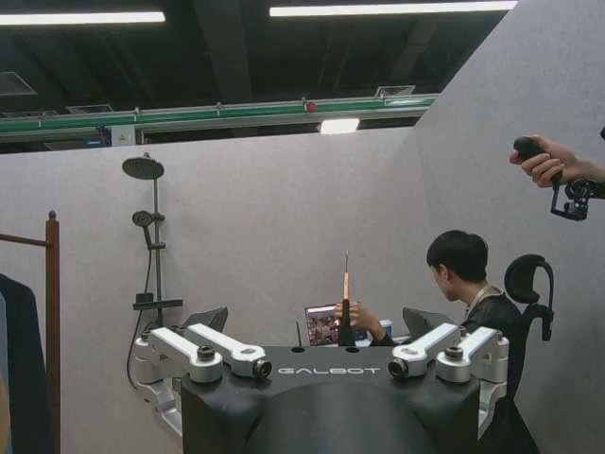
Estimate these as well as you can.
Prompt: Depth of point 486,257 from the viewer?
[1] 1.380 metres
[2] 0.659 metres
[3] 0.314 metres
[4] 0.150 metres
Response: 1

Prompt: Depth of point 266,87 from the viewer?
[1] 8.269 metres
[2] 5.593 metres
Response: 2

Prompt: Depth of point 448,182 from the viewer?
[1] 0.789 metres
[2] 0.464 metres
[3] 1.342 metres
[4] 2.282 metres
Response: 4

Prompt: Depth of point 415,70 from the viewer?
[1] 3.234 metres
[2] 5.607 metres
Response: 2

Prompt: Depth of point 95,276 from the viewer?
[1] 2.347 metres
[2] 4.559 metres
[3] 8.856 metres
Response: 1

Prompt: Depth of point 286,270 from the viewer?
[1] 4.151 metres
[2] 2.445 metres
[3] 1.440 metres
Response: 2

